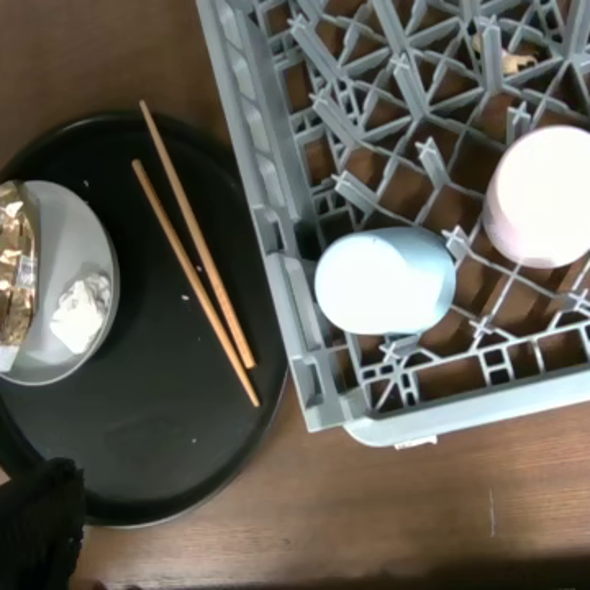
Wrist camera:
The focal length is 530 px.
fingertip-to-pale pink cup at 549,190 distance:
22.3 centimeters
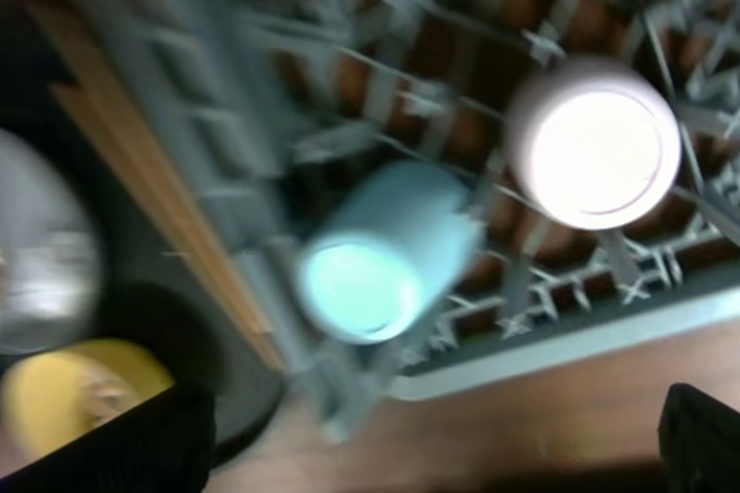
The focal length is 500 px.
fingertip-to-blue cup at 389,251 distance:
11.9 centimeters
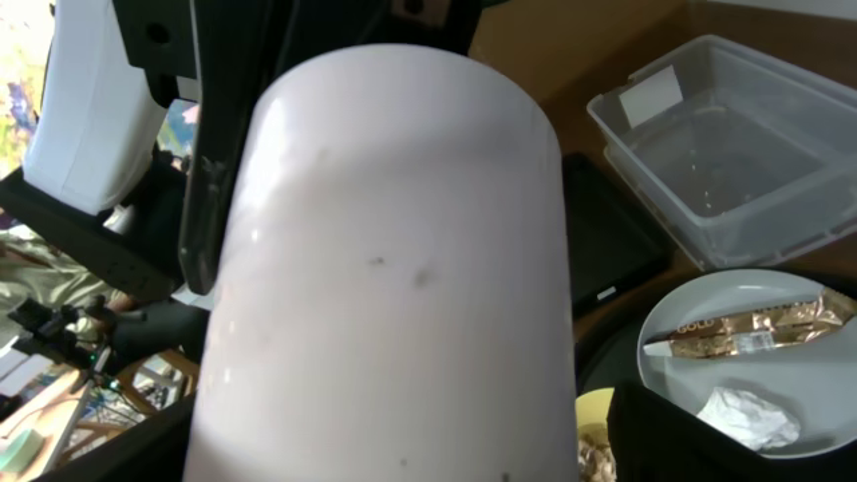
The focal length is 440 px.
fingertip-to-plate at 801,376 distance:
44.3 centimeters
